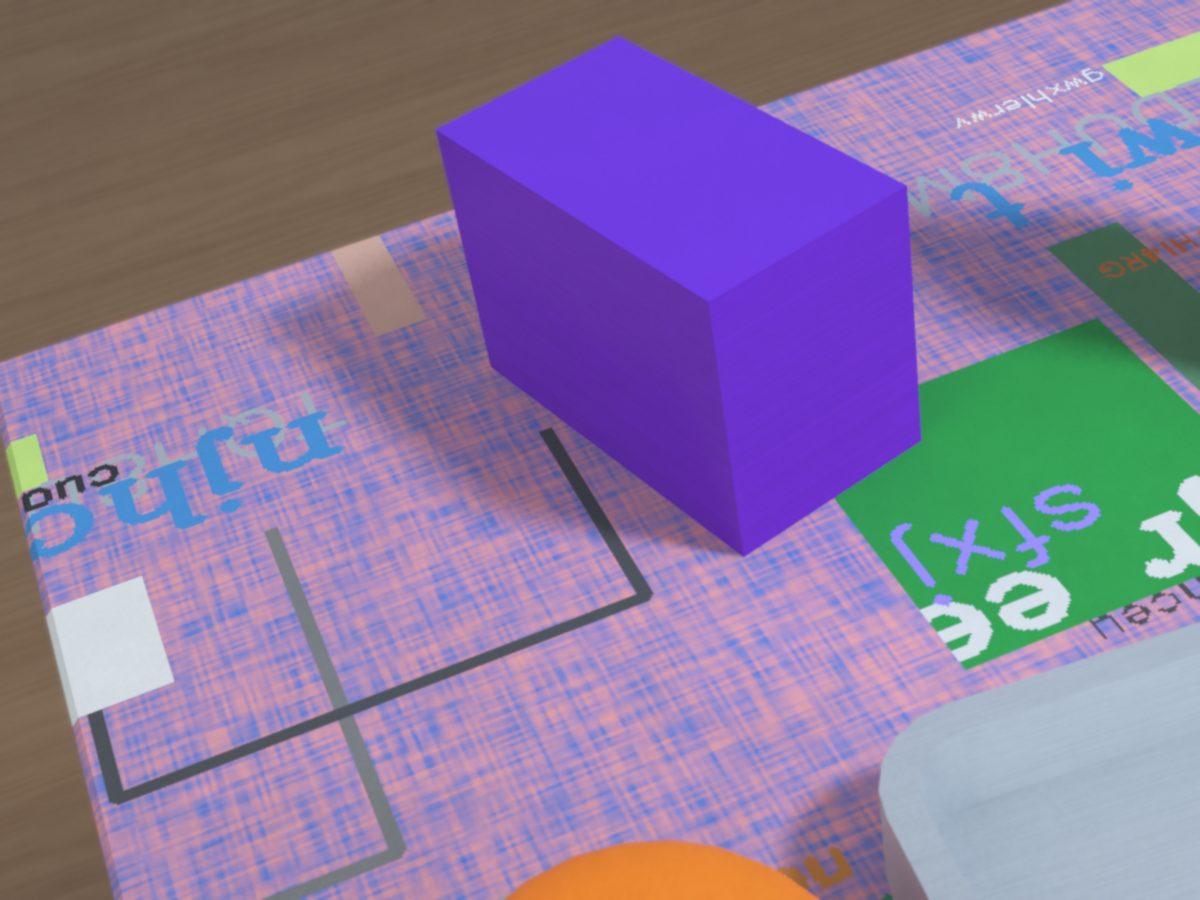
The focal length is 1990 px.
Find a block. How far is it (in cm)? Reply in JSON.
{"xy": [690, 286], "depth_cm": 41.0}
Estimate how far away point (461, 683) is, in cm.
43.4
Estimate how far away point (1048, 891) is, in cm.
36.8
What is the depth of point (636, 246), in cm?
42.4
